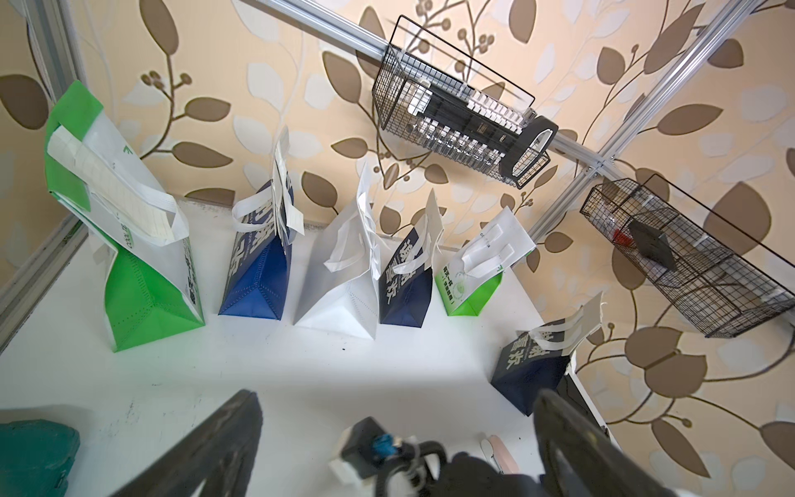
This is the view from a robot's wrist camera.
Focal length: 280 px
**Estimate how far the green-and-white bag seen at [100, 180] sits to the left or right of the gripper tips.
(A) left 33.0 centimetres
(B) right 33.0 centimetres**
A

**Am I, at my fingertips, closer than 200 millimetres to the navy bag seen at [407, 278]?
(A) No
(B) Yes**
A

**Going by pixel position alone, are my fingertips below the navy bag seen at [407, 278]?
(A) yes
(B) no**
A

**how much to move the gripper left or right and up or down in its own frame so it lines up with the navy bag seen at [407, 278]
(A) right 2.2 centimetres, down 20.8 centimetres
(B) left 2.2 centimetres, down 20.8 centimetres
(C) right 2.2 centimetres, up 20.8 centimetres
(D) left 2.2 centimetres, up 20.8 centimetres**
A

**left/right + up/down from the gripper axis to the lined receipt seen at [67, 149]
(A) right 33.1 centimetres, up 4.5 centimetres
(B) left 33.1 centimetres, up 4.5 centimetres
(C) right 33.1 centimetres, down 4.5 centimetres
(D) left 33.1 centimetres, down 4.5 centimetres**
B

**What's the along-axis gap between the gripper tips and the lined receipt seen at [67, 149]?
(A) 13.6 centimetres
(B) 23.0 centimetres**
B

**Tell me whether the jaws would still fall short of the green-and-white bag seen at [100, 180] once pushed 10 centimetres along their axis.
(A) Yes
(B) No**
A

